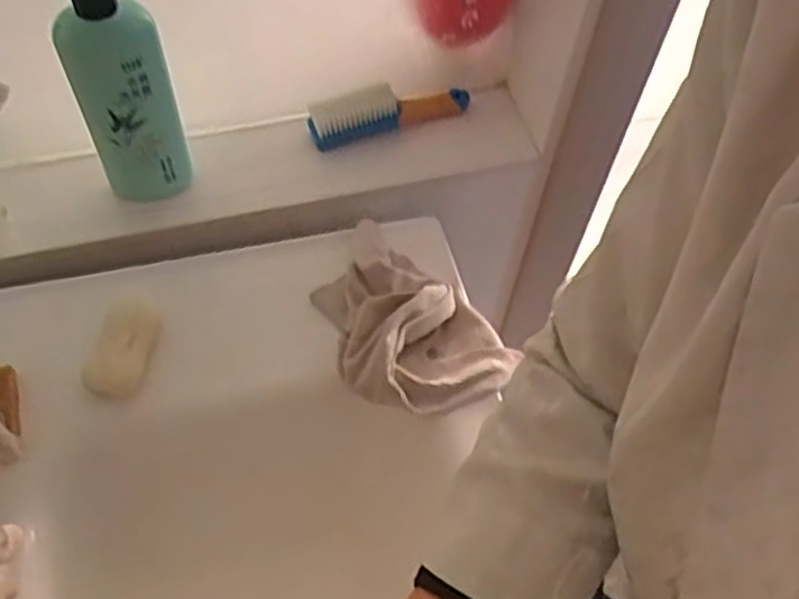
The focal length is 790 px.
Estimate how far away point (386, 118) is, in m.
0.72
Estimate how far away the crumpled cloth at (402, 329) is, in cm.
64.7
